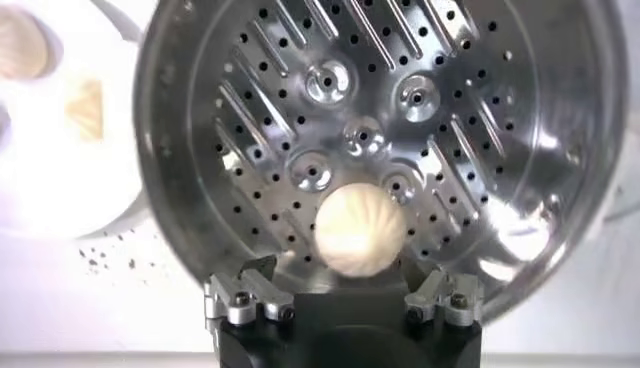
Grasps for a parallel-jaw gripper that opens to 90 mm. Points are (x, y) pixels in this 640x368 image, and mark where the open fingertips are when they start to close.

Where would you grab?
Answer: [[305, 237], [412, 211]]

